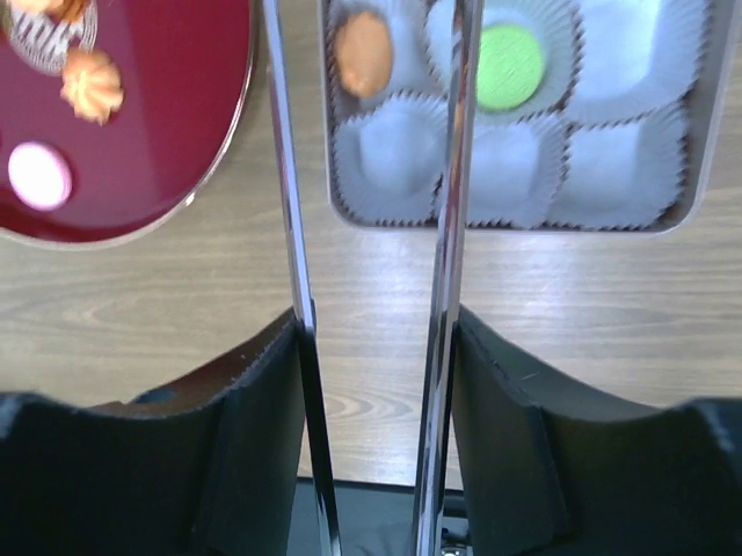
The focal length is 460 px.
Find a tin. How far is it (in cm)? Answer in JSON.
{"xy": [510, 224], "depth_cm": 25.6}
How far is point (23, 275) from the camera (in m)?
0.367
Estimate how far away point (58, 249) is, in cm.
35.4
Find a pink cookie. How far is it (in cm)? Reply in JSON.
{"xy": [38, 174], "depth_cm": 32.5}
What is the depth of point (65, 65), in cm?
29.7
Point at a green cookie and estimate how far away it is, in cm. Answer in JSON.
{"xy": [510, 66], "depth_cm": 24.8}
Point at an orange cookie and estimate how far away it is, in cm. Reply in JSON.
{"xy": [363, 52], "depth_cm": 24.5}
